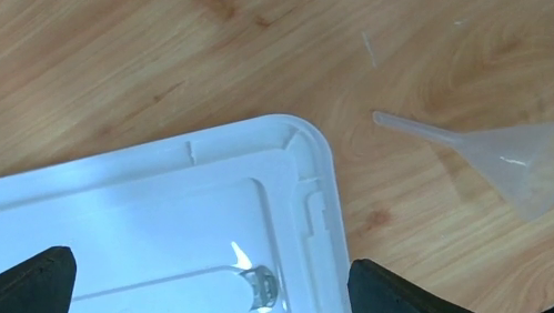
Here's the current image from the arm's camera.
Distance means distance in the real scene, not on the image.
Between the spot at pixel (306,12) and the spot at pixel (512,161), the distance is 15.9cm.
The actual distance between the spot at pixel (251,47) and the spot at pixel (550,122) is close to 19.1cm.
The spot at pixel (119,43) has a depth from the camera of 28.1cm.
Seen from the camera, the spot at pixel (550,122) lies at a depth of 32.3cm.
